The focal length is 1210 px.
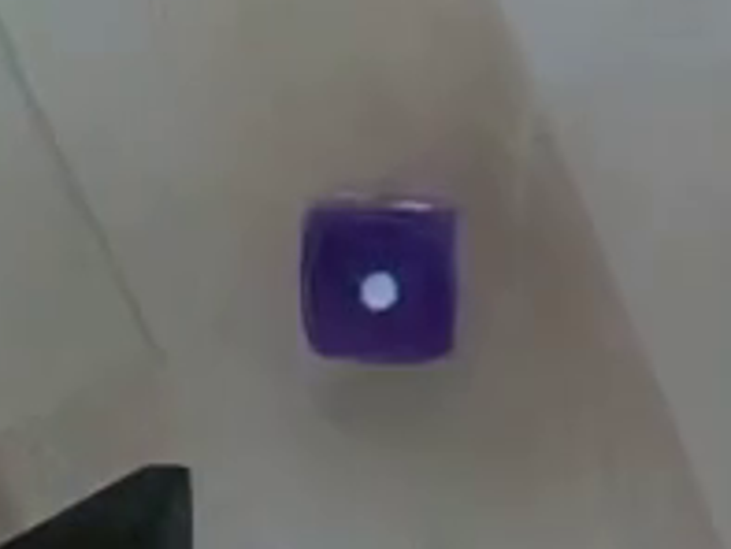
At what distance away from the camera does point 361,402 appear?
12.0 cm

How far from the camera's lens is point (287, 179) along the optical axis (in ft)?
0.381

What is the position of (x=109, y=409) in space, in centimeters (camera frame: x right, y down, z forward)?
(-2.5, 1.4, 12.2)

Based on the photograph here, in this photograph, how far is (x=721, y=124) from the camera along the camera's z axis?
0.112 metres

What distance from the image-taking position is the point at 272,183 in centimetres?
11.6

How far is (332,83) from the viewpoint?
11.4 centimetres

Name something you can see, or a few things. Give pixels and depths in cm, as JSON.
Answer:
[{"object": "small purple die", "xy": [376, 276], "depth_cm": 10.3}]

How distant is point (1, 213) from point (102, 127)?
13 millimetres

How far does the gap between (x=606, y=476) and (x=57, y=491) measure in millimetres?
56

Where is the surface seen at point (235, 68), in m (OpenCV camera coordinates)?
(-0.012, -0.019, 0.114)

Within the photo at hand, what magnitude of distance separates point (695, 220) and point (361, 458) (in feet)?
0.131

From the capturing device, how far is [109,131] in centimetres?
11.6

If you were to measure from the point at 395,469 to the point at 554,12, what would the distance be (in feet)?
0.154

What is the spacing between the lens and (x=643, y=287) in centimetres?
11.5

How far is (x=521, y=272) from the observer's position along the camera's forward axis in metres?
0.116
